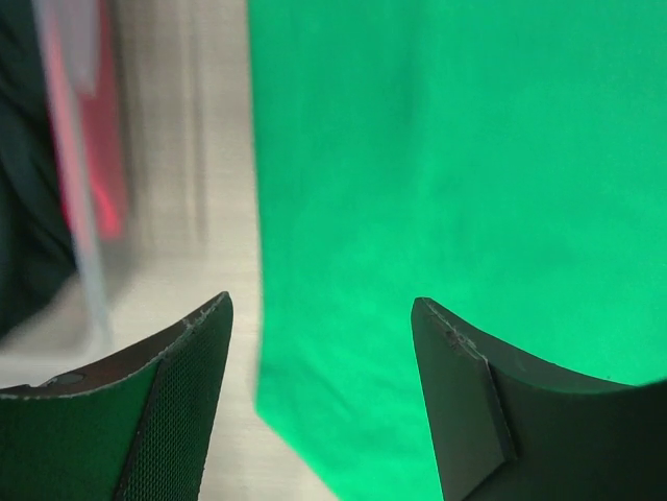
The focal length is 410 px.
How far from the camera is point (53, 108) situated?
205 millimetres

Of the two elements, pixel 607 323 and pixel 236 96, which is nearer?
pixel 236 96

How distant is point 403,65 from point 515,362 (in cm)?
21.6

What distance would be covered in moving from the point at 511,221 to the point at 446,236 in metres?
0.044

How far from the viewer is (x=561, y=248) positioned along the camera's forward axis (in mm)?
283

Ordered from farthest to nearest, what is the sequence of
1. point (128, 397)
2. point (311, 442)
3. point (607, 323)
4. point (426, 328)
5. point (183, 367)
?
point (311, 442)
point (607, 323)
point (426, 328)
point (183, 367)
point (128, 397)

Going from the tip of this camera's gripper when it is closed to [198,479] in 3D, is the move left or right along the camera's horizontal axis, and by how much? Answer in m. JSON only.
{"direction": "left", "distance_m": 0.033}

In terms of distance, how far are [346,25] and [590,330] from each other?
0.896 ft

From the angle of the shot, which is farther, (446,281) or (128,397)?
(446,281)

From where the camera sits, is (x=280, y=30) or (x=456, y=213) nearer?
(x=280, y=30)

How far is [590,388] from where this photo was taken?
0.063m

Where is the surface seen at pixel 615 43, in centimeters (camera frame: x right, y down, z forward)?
(16.8, -12.5, 24.2)

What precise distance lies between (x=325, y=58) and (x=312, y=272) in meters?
0.143

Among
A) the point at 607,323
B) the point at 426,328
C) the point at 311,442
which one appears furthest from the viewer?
the point at 311,442

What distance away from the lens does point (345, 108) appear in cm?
26.1

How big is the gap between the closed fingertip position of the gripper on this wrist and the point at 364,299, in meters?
0.159

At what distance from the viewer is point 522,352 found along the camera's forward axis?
0.297ft

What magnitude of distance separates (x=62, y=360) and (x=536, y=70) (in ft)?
1.109

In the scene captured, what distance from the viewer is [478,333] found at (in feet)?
0.343

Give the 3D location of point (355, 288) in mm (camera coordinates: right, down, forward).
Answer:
(16, 26, 303)

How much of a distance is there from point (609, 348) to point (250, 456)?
0.309 meters

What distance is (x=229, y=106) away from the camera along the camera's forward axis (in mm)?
267

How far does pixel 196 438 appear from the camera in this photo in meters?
0.106

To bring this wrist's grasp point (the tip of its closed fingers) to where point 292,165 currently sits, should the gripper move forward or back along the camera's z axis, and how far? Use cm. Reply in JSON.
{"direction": "forward", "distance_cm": 12.6}

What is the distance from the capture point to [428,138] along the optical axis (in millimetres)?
264

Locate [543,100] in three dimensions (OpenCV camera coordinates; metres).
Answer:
(0.130, -0.095, 0.253)

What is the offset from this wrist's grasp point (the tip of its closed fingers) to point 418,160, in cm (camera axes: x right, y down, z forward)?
(5.8, -7.9, 11.9)
